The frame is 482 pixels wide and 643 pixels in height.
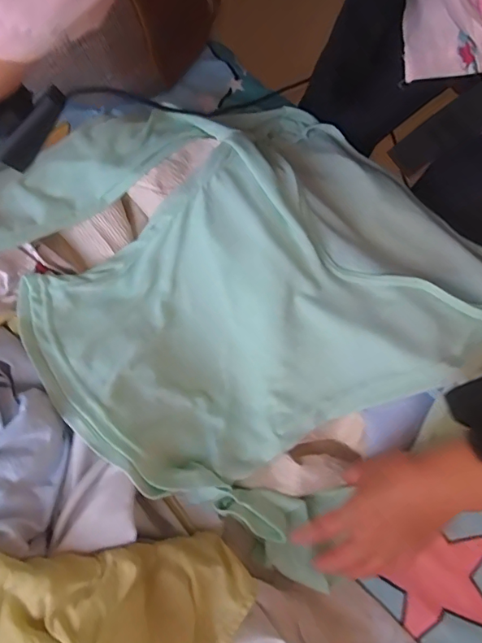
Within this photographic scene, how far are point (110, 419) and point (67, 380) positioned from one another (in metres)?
0.06

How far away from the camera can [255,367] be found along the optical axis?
0.51m

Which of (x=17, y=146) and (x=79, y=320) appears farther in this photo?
(x=79, y=320)

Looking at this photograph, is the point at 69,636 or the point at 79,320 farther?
the point at 79,320

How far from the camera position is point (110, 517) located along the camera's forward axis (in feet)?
1.31

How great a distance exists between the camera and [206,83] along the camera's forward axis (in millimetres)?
605

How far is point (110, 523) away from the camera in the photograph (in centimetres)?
39.8

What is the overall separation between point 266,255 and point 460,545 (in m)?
0.38

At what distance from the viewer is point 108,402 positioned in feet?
1.42

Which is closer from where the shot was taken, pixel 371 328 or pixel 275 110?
pixel 371 328

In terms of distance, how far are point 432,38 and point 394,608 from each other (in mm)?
570

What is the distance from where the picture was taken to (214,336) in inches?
19.74

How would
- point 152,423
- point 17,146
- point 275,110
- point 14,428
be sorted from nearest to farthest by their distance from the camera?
point 17,146, point 14,428, point 152,423, point 275,110

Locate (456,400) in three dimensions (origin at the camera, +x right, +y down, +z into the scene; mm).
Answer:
(173, 63, 419)

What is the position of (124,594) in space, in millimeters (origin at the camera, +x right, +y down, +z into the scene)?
(-95, 217, 374)

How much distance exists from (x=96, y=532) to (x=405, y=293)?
37.4 centimetres

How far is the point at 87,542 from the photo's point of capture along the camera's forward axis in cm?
39.3

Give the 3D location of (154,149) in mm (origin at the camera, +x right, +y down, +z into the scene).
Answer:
(-95, -186, 480)

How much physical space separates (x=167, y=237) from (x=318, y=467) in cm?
28.7

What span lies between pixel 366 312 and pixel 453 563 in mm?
286

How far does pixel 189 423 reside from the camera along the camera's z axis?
46.6 centimetres

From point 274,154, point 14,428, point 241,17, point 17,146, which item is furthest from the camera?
point 241,17

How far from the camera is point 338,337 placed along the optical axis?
50.4 centimetres
